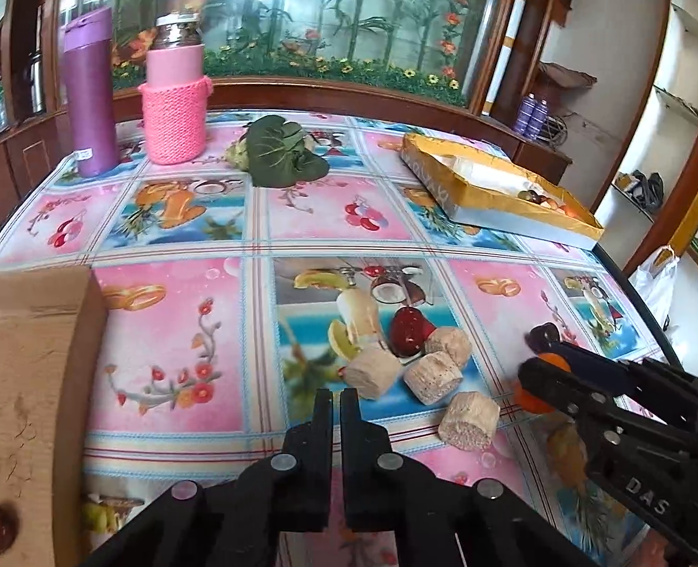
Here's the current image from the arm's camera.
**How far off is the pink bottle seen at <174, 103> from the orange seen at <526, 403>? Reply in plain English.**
Straight-line distance, the orange seen at <526, 403> to the pink bottle seen at <174, 103>: 411 millimetres.

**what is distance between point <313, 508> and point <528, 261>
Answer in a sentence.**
Going straight from point <313, 508> to point <528, 261> covers 331 millimetres.

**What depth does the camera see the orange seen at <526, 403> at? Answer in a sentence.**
The orange seen at <526, 403> lies at roughly 148 millimetres from the camera.

